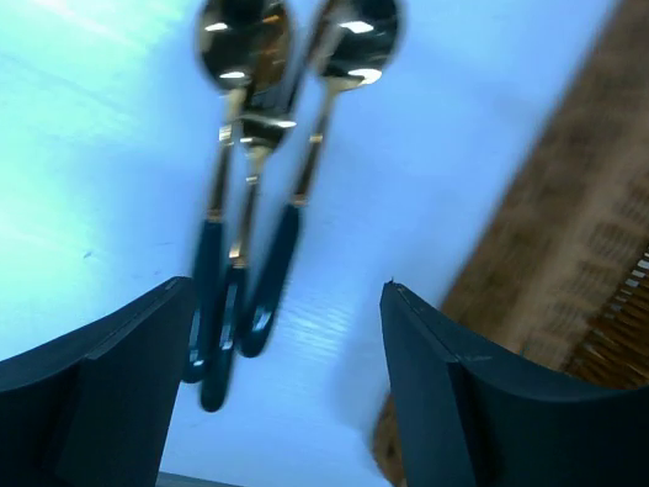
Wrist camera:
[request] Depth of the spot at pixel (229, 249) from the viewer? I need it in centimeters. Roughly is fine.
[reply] Roughly 23 cm.
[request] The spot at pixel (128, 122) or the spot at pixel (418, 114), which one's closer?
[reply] It looks like the spot at pixel (128, 122) is nearer.
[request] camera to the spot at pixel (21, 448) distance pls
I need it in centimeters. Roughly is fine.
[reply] Its depth is about 6 cm.
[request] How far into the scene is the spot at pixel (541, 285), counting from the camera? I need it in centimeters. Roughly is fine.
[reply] Roughly 21 cm from the viewpoint.
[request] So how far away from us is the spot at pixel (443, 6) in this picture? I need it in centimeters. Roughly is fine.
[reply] The spot at pixel (443, 6) sits about 22 cm away.
